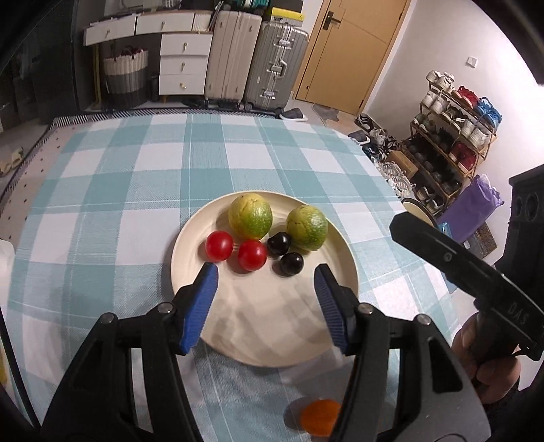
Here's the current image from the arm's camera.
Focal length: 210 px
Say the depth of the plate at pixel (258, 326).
20.7 centimetres
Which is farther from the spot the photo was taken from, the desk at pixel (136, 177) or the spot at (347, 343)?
the desk at pixel (136, 177)
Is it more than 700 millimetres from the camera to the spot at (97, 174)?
no
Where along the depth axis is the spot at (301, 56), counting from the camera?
126.0 centimetres
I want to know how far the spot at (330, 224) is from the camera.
29.1 centimetres
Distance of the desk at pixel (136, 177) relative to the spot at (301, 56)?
157.1 centimetres
